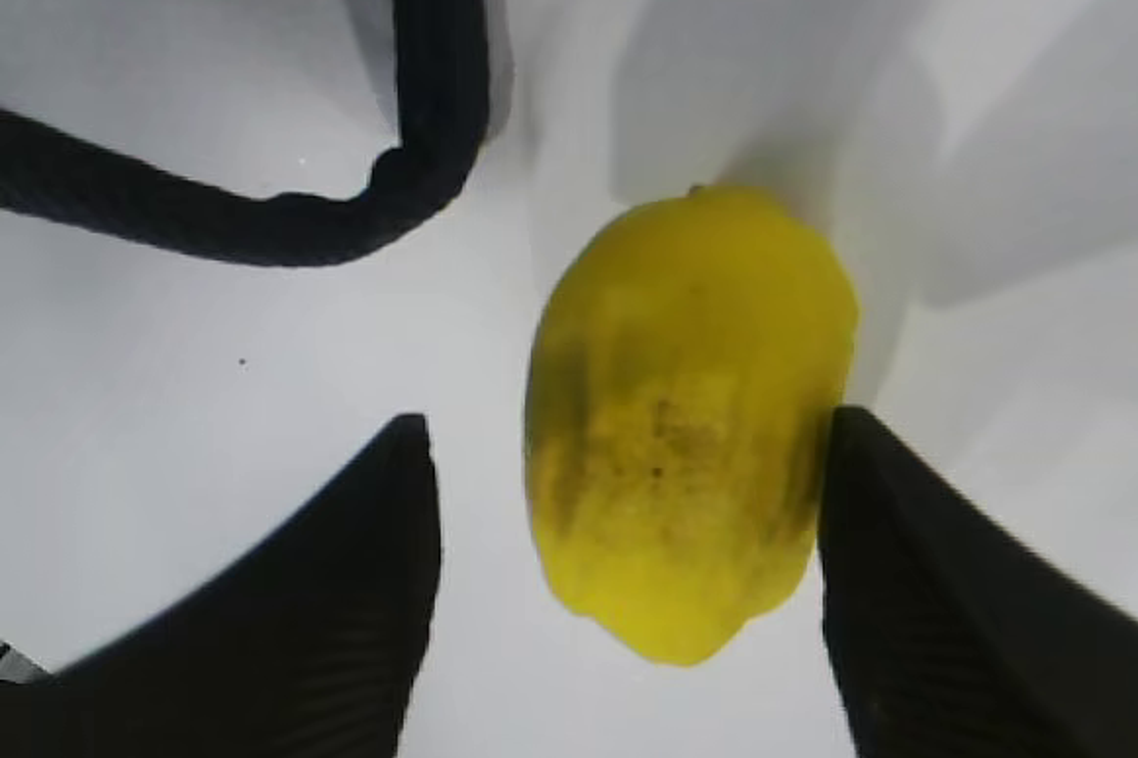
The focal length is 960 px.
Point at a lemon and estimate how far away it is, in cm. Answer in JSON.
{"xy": [694, 345], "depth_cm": 11.7}
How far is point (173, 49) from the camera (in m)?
0.179
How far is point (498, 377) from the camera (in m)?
0.178
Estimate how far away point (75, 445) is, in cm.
22.9
